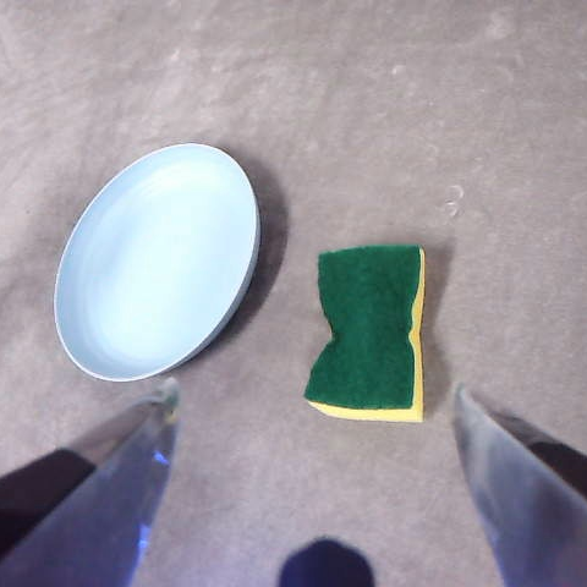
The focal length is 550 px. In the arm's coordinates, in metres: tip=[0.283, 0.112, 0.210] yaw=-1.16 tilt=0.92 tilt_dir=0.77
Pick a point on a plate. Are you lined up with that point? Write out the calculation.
Plate: pixel (157, 261)
Where the gripper would land if it went straight down: (468, 496)
Gap right in the picture ≈ -0.231 m
Gap up in the picture ≈ 0.190 m
Picture right, in the arm's axes = (cos(yaw), sin(yaw)) = (cos(-1.16), sin(-1.16)) = (0.399, -0.917)
Picture up, in the arm's axes = (-sin(yaw), cos(yaw)) = (0.917, 0.399)
Move = gap right × picture right + gap up × picture up = -0.231 × (0.399, -0.917) + 0.190 × (0.917, 0.399) = (0.082, 0.288) m
Target = tip + move = (0.283, 0.112) + (0.082, 0.288) = (0.365, 0.400) m
Distance to move = √(0.082² + 0.288²) = 0.299 m
Lined up (within 0.02 m)? 0.299 ≥ 0.02, so no
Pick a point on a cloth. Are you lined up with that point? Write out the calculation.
Cloth: pixel (367, 332)
Where the gripper would land if it went straight down: (468, 496)
Gap right in the picture ≈ -0.039 m
Gap up in the picture ≈ 0.085 m
Picture right, in the arm's axes = (cos(yaw), sin(yaw)) = (cos(-1.16), sin(-1.16)) = (0.399, -0.917)
Picture up, in the arm's axes = (-sin(yaw), cos(yaw)) = (0.917, 0.399)
Move = gap right × picture right + gap up × picture up = -0.039 × (0.399, -0.917) + 0.085 × (0.917, 0.399) = (0.062, 0.070) m
Target = tip + move = (0.283, 0.112) + (0.062, 0.070) = (0.345, 0.182) m
Distance to move = √(0.062² + 0.070²) = 0.094 m
Lined up (within 0.02 m)? 0.094 ≥ 0.02, so no
